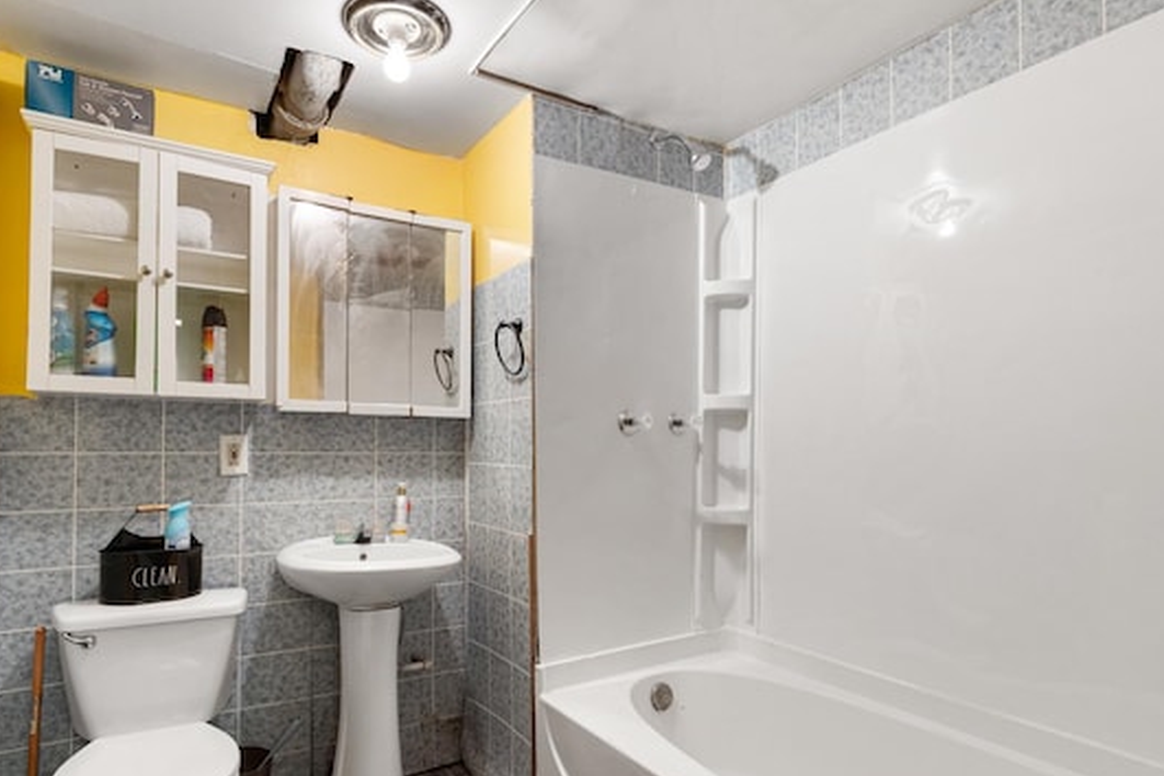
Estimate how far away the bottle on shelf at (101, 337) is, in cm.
176.2
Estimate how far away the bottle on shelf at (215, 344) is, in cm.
191.2
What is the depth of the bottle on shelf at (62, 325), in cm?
172.6
